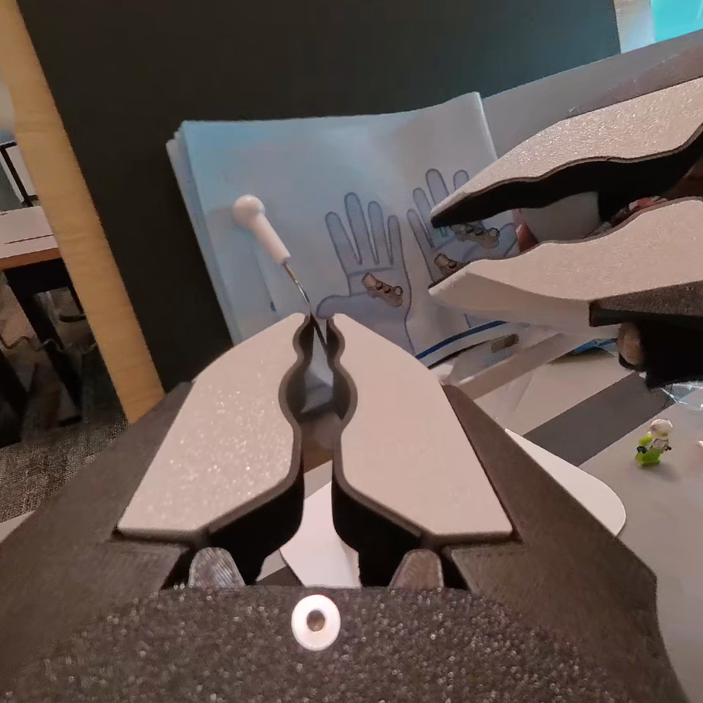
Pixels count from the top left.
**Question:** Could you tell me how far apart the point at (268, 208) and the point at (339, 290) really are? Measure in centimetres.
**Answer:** Around 3.9 cm.

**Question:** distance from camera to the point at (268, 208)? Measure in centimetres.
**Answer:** Maybe 13.8 cm.

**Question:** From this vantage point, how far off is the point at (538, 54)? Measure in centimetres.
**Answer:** 20.6 cm, roughly.

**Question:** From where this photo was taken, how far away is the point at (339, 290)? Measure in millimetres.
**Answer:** It's 152 mm away.

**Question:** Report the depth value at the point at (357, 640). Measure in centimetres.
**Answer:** That's 4.8 cm.

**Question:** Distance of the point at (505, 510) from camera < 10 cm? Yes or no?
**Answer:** Yes.

